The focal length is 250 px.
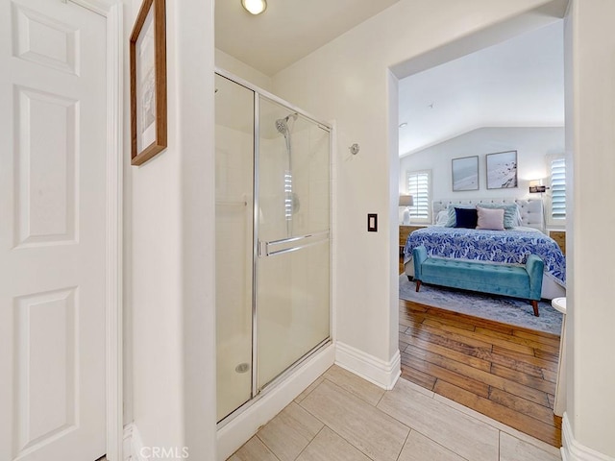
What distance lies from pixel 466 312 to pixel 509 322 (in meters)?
0.37

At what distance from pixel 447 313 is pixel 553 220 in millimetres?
3775

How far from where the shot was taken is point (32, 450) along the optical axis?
977 mm

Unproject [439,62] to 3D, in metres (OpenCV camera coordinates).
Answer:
(0.81, -1.03, 1.54)

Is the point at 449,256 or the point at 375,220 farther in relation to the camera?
the point at 449,256

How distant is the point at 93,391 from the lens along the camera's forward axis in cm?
110

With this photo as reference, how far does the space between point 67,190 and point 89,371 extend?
2.56 feet

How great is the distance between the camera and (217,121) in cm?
146

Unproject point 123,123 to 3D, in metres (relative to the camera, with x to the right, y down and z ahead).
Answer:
(-0.83, -0.48, 1.13)

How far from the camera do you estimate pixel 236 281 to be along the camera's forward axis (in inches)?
62.4

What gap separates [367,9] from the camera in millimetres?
1583

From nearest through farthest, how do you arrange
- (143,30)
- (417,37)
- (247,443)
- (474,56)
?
(143,30) < (247,443) < (417,37) < (474,56)

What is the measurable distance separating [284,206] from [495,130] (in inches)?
221

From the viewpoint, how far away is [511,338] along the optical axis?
219 centimetres

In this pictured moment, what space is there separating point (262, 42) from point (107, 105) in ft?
4.19

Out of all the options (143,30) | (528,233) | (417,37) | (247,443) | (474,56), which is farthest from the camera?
(528,233)

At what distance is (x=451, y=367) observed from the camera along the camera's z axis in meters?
1.81

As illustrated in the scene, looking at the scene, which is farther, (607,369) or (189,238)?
(607,369)

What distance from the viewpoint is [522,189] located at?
193 inches

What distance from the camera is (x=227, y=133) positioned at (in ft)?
5.09

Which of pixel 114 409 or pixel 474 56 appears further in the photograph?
pixel 474 56

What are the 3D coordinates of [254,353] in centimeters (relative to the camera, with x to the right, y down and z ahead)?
(-31, 71, 145)

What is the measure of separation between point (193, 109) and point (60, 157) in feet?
2.32
